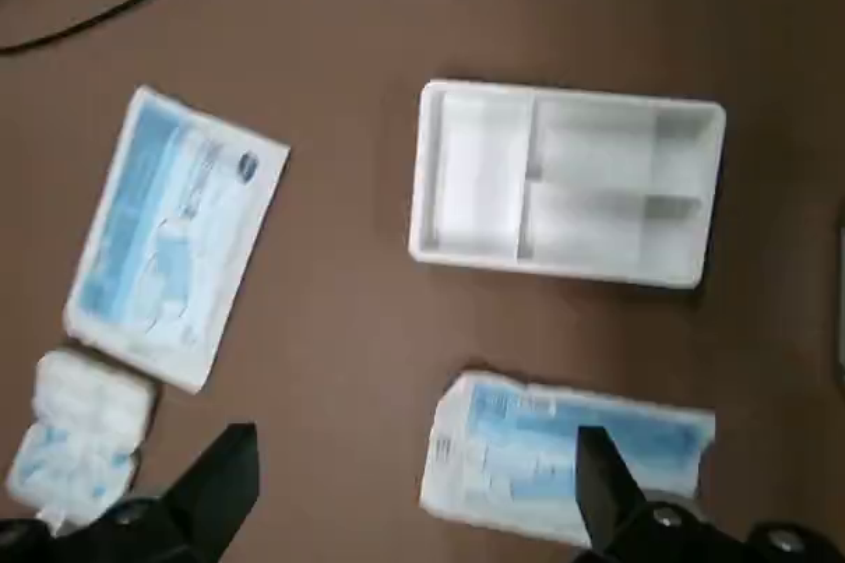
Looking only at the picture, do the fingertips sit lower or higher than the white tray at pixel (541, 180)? lower
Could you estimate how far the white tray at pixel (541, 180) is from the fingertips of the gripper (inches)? 13.3
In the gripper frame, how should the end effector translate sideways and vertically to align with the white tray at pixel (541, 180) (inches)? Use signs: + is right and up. 3.2, 3.0
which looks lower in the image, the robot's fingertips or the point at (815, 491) the point at (815, 491)
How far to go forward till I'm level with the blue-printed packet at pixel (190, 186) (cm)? 33.1
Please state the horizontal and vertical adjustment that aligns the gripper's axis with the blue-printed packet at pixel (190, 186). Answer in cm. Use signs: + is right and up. -22.7, 7.2
